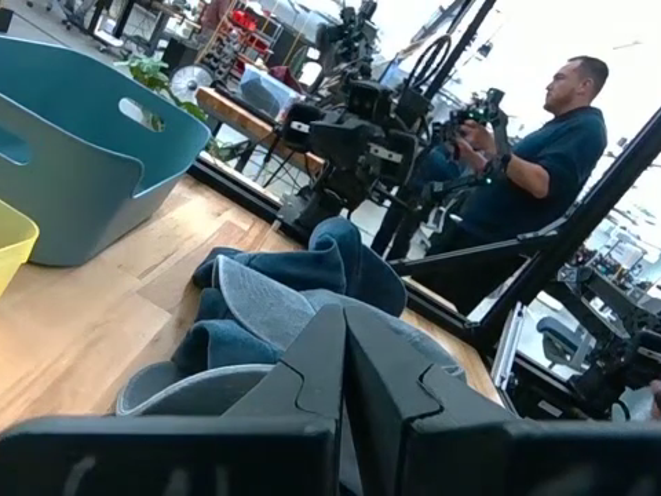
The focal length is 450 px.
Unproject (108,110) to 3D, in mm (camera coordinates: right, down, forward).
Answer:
(-275, -169, 536)

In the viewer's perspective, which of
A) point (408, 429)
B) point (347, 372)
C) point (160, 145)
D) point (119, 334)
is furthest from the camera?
point (160, 145)

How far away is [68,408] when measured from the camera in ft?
0.798

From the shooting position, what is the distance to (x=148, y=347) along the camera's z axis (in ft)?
1.043

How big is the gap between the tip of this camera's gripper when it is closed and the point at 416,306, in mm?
650

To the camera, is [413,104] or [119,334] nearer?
[119,334]

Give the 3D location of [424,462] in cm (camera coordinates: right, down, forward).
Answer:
(1.2, 2.7, 5.6)

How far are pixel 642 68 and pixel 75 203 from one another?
3.872 metres

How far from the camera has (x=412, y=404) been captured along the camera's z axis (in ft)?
0.207

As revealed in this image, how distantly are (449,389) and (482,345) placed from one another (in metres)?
0.772

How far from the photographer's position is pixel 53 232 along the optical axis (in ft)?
1.109

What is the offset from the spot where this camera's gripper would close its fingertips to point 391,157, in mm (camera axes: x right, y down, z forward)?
(69, -129, 436)

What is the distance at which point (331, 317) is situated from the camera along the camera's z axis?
3.84 inches

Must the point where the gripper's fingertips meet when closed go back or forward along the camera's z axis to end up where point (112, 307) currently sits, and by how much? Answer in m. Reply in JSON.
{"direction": "forward", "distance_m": 0.221}

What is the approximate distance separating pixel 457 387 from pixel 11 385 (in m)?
0.264

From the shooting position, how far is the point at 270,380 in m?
0.067

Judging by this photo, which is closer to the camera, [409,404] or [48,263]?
[409,404]

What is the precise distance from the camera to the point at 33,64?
461 millimetres

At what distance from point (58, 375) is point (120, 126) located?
37.8 centimetres

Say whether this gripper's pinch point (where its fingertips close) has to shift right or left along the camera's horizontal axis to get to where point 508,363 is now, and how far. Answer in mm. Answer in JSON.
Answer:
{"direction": "right", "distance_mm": 267}

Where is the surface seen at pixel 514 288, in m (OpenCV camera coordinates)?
(0.317, 0.071, 0.787)

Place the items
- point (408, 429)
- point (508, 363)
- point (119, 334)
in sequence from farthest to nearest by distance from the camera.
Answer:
point (508, 363) > point (119, 334) > point (408, 429)

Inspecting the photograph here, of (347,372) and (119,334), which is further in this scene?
(119,334)

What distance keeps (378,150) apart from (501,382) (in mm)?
390

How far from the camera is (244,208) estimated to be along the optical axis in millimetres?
661

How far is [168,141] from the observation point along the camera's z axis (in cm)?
53.7

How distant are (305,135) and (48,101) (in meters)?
0.309
